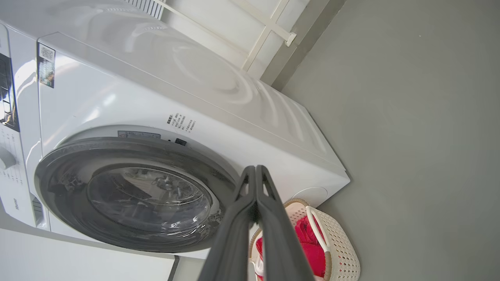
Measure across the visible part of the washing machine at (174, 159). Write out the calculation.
Actual size ≈ 72.7 cm
Edges: (174, 30), (174, 253)
Apparent size = 253 − 30 = 223 px
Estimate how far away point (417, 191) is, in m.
0.404
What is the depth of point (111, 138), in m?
0.332
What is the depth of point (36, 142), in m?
0.362
